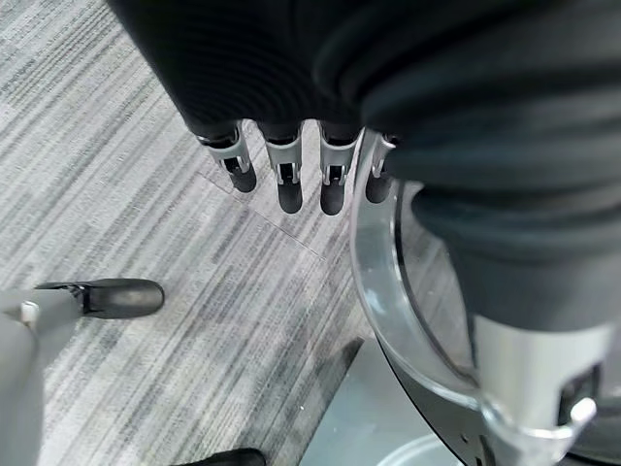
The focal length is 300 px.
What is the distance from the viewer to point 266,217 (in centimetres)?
58.2

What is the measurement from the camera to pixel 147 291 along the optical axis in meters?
0.509

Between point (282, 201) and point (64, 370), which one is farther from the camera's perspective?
point (64, 370)

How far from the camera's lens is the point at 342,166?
0.482 feet

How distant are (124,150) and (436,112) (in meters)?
0.610

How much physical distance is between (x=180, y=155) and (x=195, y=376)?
15.39 inches

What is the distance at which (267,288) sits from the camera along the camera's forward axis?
57.4 centimetres

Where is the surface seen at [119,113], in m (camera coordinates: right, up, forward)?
(-0.341, 0.241, 0.533)

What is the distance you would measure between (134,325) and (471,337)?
563mm

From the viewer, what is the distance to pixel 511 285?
60mm

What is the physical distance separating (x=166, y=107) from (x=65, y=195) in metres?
0.225

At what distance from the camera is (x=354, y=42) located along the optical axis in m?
0.050

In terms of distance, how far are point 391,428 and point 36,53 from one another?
81.1cm

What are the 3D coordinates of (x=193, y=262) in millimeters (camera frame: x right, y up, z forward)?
(-217, -21, 542)

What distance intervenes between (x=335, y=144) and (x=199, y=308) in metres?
0.487

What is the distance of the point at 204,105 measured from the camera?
8.1 centimetres

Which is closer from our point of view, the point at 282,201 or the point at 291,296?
the point at 282,201

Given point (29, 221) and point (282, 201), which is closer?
point (282, 201)

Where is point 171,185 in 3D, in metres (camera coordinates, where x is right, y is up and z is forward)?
(-0.256, 0.115, 0.541)

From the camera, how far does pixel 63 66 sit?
0.518 m

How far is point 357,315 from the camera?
24.43 inches
